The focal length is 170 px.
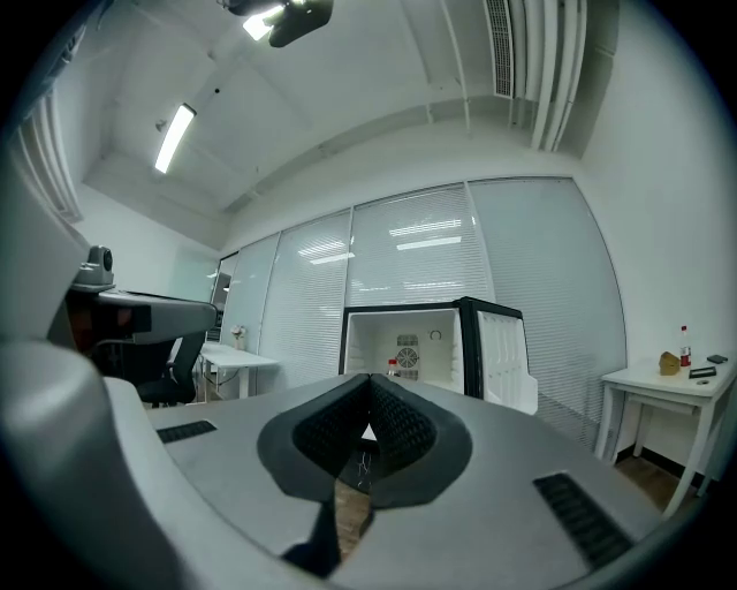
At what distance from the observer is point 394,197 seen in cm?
155.2

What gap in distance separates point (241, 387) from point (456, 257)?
2131 millimetres

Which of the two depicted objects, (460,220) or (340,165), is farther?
(340,165)

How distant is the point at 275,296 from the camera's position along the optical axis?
1.807 metres

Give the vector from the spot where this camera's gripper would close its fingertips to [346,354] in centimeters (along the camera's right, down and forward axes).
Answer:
(-8.5, 19.1, 48.0)

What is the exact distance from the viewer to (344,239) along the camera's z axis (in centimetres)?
163.7

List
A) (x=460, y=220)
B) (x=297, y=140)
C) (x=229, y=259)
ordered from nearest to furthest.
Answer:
(x=460, y=220) → (x=297, y=140) → (x=229, y=259)

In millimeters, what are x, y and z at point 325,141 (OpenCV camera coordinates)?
(-624, -1929, 1882)

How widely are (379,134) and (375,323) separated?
255.4 centimetres

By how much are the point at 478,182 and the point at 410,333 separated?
57.30 inches

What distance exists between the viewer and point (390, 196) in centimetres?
156.2

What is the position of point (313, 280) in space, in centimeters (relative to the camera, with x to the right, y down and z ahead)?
(-56.9, -5.0, 164.6)

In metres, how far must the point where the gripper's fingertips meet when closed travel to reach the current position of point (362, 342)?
0.620

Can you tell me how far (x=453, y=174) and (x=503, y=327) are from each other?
4.811 ft

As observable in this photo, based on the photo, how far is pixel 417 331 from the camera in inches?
29.22

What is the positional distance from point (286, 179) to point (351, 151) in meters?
1.317

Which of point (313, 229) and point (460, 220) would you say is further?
point (313, 229)

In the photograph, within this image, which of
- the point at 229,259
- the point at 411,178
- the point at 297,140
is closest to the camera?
the point at 411,178

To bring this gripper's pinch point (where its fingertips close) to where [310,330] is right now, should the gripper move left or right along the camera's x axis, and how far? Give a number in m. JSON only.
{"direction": "left", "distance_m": 0.554}

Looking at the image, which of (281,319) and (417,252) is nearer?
(417,252)

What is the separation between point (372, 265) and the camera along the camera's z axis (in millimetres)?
1443

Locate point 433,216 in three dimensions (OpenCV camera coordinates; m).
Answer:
(0.514, -0.582, 1.350)

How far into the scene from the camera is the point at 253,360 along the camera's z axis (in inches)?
55.37

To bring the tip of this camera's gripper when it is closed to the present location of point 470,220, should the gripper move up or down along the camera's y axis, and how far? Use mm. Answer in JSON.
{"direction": "up", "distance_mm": 565}

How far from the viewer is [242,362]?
1.212 metres

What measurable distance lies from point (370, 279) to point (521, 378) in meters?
1.165

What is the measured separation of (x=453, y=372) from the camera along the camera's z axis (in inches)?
22.65
